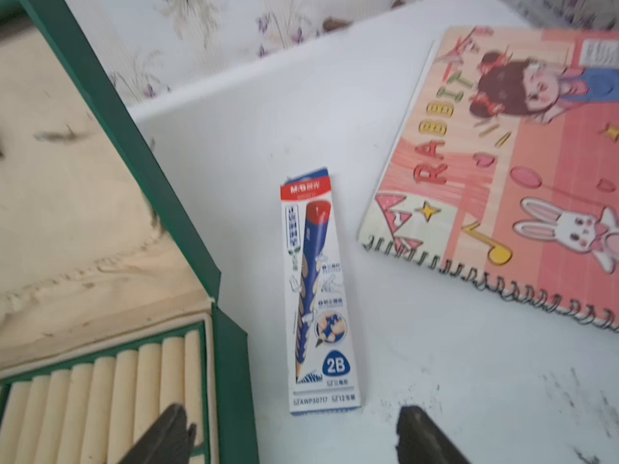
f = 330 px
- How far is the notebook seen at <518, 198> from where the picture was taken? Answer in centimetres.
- 25.6cm.
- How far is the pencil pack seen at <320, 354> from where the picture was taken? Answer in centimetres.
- 22.8cm.
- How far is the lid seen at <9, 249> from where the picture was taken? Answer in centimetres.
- 20.3cm.
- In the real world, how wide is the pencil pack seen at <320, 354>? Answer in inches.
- 1.8in.
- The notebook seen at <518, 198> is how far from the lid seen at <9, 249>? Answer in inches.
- 14.1in.
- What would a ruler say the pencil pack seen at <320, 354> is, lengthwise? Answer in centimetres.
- 18.3cm.
